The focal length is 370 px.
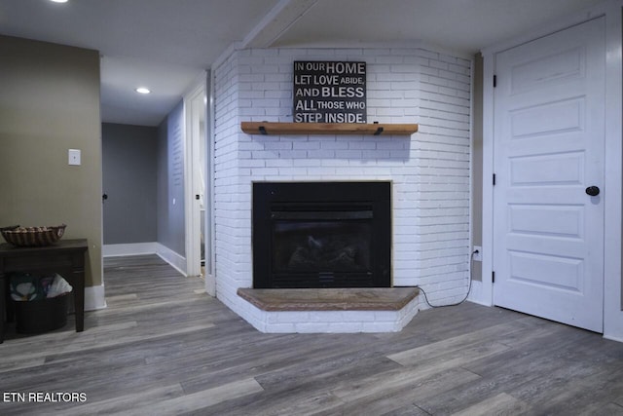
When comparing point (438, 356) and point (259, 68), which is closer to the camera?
point (438, 356)

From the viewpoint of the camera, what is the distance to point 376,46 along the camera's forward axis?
276cm

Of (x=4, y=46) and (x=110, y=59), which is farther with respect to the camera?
(x=110, y=59)

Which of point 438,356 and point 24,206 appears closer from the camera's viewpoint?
point 438,356

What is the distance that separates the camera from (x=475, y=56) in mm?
3047

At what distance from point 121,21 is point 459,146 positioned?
2.64 metres

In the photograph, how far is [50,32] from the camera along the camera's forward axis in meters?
2.59

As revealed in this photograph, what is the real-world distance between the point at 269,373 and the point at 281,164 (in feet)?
4.85

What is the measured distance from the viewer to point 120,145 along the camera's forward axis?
578cm

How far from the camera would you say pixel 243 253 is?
2793mm

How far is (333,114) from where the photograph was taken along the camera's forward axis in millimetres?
2717

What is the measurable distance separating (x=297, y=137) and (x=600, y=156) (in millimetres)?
1978

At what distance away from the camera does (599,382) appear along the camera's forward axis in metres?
1.75

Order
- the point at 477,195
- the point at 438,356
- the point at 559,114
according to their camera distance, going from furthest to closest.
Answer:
the point at 477,195
the point at 559,114
the point at 438,356

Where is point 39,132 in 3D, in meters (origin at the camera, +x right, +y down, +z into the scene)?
(-2.02, -0.56, 2.74)

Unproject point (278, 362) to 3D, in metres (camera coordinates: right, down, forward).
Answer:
(-0.17, 0.82, 1.96)

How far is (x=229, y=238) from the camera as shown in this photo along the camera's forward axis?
2.95 metres

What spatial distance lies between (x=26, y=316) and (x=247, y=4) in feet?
7.90

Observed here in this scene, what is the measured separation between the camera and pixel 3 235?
7.80 feet

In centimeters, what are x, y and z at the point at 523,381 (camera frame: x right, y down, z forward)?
(101, 83, 176)

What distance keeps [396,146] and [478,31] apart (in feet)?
3.19

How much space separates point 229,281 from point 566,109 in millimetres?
2732

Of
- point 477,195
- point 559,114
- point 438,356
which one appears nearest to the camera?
point 438,356
